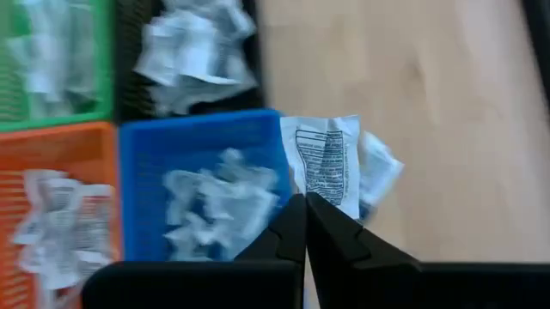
Give the depth of the blue bin at pixel (198, 172) relative to the camera.
[a] 36.2 cm
[b] 23.8 cm
[c] 15.7 cm
[d] 55.0 cm
=> [b]
Give the depth of the packet at pixel (326, 163) relative to the camera.
[a] 6.0 cm
[b] 12.0 cm
=> [b]
Give the depth of the point at (334, 102) relative to the camera.
[a] 9.6 cm
[b] 15.7 cm
[c] 5.8 cm
[d] 25.8 cm
=> [d]
Give the depth of the point at (137, 63) relative to the camera.
[a] 22.5 cm
[b] 12.7 cm
=> [a]
Give the depth of the point at (325, 50) relative to the camera.
[a] 7.3 cm
[b] 14.0 cm
[c] 27.0 cm
[d] 3.8 cm
=> [c]
